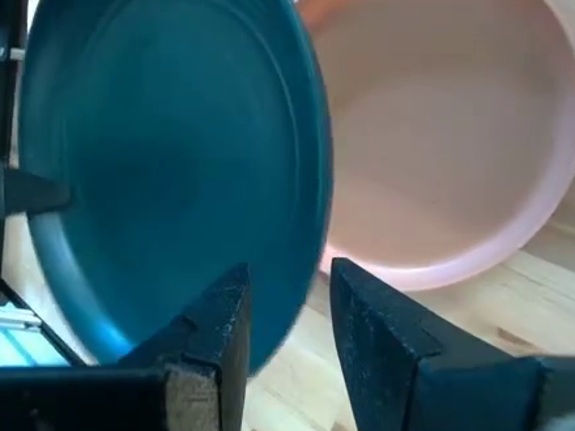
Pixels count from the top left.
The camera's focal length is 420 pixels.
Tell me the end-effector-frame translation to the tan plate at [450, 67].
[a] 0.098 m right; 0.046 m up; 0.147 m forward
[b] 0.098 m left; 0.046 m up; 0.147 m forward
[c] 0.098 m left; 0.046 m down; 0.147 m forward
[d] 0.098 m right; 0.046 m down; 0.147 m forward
a
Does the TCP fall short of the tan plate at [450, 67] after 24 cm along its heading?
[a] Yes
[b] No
b
